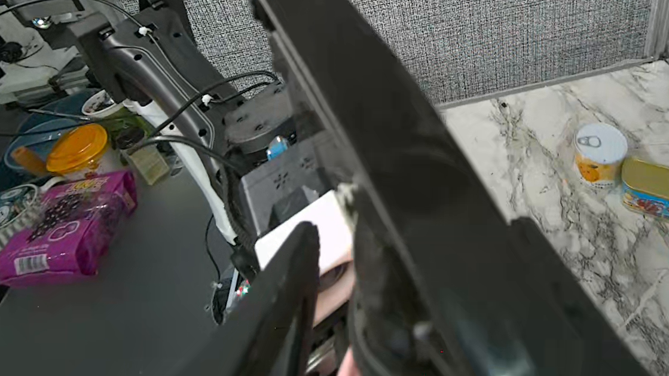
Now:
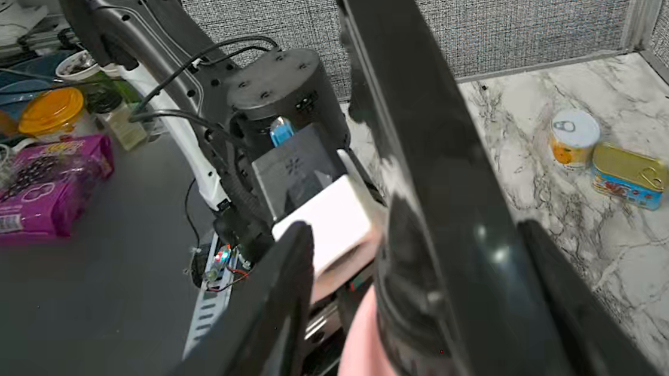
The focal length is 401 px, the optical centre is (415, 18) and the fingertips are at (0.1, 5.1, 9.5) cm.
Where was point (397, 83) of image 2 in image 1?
[348, 100]
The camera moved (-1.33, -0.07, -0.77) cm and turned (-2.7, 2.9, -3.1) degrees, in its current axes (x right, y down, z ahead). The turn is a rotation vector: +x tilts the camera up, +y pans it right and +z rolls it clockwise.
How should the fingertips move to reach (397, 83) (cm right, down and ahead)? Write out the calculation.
Same point in image 1: (348, 100)
Lens distortion: small
Corrected for the turn = (348, 100) rotated by (2.7, -2.9, 3.1) degrees = (324, 77)
Disparity in x = 324 - 397 = -73 px
Pixels from centre = 324 - 415 = -91 px
Depth = (focal length × move right - pixels from centre × move ahead) / disparity = (401 × (-1.33) - (-91) × (-0.77)) / (-73) = (-533.33 - 70.07) / (-73) = -603.4 / (-73) = 8.3 cm
Right of the camera = (x - centre x) × depth / focal length = (397 - 415) × 8.3 / 401 = -0.4 cm
Down from the camera = (y - centre y) × depth / focal length = (83 - 18) × 8.3 / 401 = 1.3 cm
From the fingertips = (right, down, depth) - fingertips = (-0.4, 1.3, 8.3) - (0.1, 5.1, 9.5) = (-0.5, -3.8, -1.2) cm
Between the fingers? no
